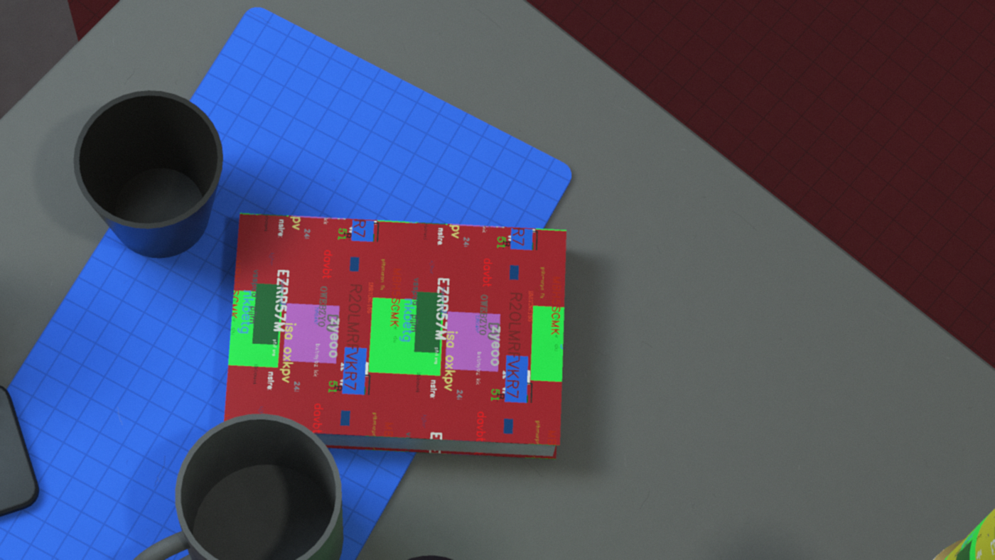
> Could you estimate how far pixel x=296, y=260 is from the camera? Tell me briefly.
About 1.40 m.
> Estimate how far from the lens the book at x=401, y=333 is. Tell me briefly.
1.39 m.
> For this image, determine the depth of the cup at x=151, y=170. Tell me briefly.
Estimated at 1.44 m.
